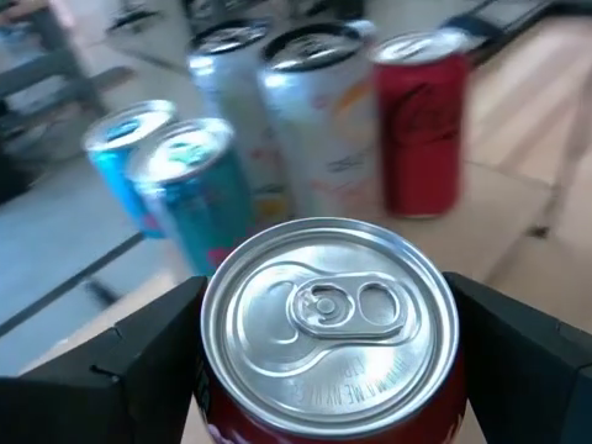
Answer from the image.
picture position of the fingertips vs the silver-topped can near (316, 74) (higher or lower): lower
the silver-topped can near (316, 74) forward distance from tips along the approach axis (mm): 99
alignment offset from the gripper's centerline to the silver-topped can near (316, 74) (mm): 3 to the right, 58 up
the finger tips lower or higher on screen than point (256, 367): higher
